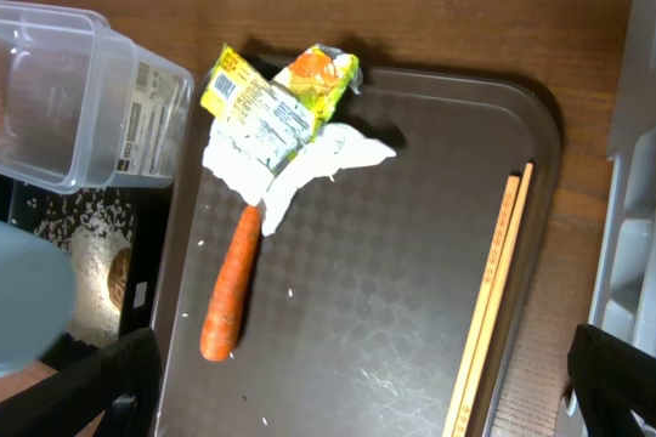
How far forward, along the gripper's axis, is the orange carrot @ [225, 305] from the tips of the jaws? 18.6 cm
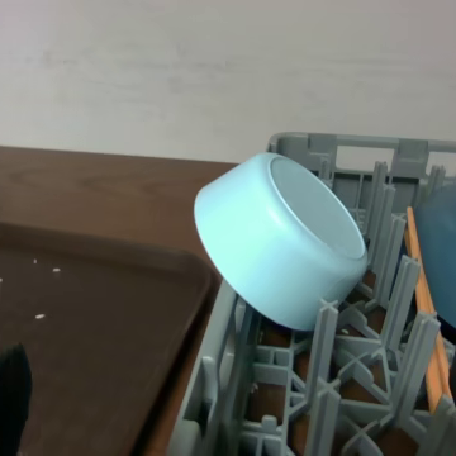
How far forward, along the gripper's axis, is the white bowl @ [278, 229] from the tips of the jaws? 12.6 cm
